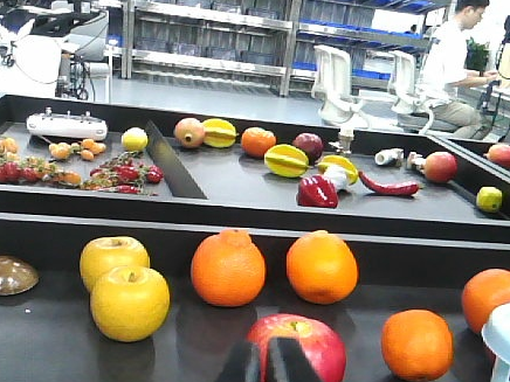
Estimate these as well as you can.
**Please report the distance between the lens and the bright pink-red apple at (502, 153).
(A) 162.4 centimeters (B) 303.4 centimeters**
(A)

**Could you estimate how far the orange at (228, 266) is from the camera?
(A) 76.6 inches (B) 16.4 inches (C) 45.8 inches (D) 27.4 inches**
(D)

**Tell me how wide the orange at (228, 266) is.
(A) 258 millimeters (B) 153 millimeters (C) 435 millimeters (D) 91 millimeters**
(D)

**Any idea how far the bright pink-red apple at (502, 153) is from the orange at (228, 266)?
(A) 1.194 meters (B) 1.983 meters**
(A)

